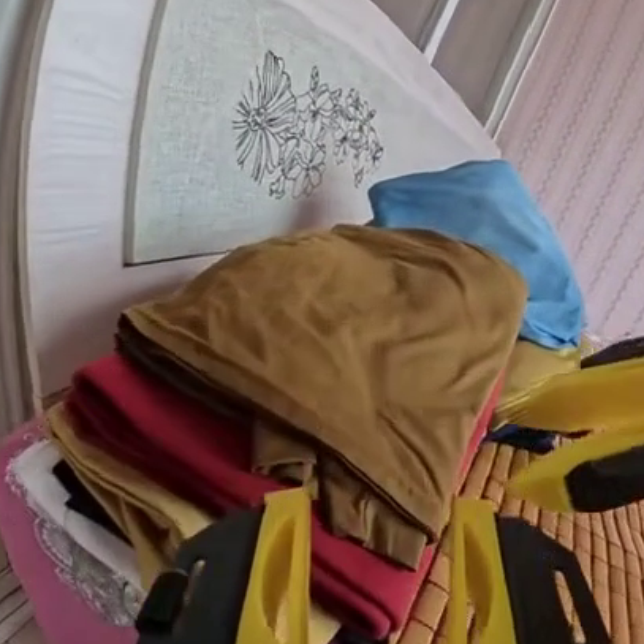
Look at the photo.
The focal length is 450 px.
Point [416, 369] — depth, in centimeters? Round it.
38 centimeters
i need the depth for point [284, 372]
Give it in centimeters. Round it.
32 centimeters
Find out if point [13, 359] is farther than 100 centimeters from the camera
no
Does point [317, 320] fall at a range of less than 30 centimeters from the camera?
no
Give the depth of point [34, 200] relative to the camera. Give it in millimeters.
407 millimeters
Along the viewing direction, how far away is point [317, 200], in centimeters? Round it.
84 centimeters
